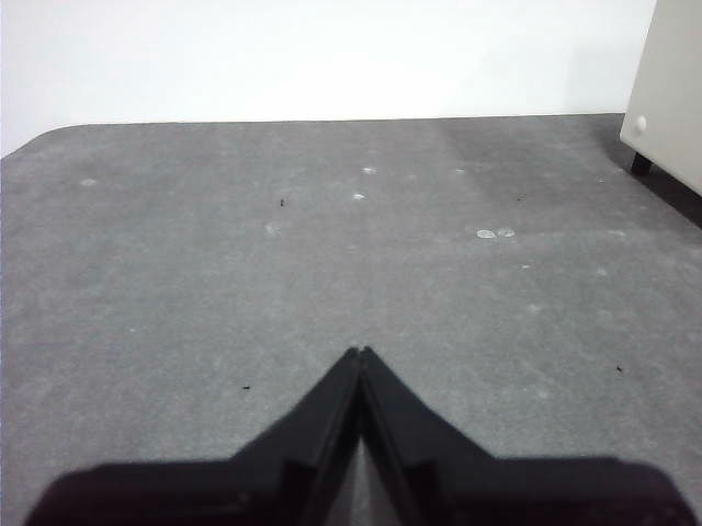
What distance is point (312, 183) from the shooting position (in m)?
0.530

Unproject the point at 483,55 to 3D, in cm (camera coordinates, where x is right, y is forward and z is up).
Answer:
(16.9, 68.2, 28.5)

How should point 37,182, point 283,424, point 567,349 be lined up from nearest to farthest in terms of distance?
point 283,424
point 567,349
point 37,182

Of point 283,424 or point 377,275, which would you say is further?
point 377,275

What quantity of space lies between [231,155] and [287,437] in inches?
22.14

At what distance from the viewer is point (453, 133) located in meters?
0.668

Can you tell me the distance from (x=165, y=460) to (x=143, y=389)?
0.054 meters

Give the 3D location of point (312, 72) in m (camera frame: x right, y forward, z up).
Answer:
(-0.065, 0.681, 0.261)

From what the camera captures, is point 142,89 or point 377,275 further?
point 142,89

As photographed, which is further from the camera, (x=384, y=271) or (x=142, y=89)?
(x=142, y=89)

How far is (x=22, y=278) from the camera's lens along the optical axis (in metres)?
0.383

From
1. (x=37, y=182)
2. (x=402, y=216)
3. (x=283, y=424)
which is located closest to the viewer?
(x=283, y=424)

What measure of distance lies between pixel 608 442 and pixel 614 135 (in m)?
0.517

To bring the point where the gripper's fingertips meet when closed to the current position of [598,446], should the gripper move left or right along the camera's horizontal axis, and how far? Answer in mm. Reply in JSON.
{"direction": "right", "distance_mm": 120}

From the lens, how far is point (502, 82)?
2.309 feet

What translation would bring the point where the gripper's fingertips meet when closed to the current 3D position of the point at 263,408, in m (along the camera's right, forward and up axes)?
(-0.054, 0.152, -0.050)

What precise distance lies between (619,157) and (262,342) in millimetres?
487

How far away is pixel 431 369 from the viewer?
29.9cm

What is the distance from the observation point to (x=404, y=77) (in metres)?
0.692

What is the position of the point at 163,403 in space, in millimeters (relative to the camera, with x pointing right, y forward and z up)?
(-109, 278, -78)

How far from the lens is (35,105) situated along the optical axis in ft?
2.235

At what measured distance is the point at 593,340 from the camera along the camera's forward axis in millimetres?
321

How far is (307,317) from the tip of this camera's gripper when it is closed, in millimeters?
221

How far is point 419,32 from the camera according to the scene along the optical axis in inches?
26.03

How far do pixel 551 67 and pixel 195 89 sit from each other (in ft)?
1.611

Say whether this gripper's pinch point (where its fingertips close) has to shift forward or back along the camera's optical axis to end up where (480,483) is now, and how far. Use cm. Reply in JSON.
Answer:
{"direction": "back", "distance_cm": 7.0}

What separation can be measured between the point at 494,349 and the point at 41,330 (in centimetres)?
29.6
